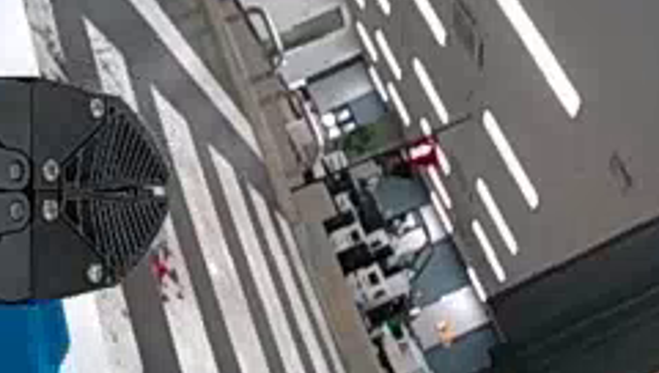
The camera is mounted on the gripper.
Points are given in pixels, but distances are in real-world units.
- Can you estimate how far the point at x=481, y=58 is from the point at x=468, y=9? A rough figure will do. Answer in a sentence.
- distance from the point at x=468, y=9 to the point at x=481, y=58 is roughly 0.5 m
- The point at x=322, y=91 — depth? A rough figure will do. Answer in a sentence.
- The depth at the point at x=322, y=91 is 8.5 m.
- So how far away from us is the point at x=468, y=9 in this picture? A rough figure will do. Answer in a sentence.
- The range from the camera to the point at x=468, y=9 is 6.0 m.
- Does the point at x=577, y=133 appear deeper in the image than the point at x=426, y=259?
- nope
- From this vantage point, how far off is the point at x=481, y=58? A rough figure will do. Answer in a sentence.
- The point at x=481, y=58 is at a depth of 6.2 m.
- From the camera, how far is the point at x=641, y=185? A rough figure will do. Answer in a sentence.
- The distance between the lens and the point at x=641, y=185 is 4.0 m.
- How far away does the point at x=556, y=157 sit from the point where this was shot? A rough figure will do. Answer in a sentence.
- Measured from the camera, the point at x=556, y=157 is 5.3 m away.
